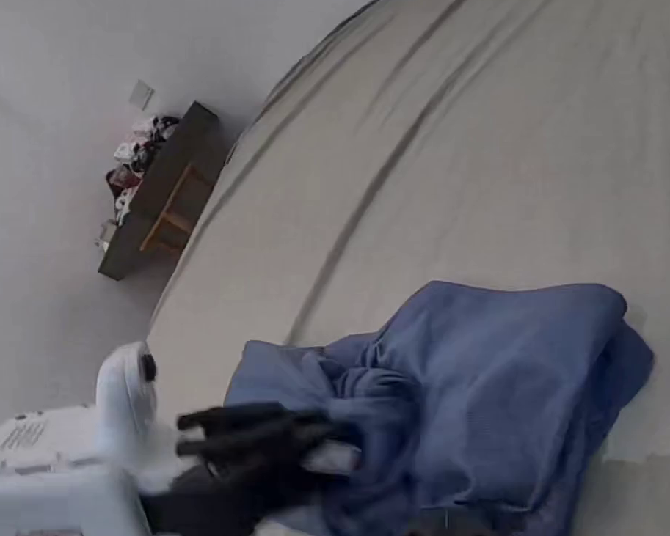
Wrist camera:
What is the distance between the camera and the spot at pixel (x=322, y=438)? 0.207 metres.
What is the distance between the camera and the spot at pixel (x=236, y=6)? 1.382 metres.
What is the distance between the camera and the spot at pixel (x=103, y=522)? 0.140 metres.
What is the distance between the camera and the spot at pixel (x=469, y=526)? 0.081 metres.
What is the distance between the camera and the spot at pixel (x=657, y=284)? 0.174 metres.
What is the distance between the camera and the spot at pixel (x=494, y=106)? 0.379 metres.
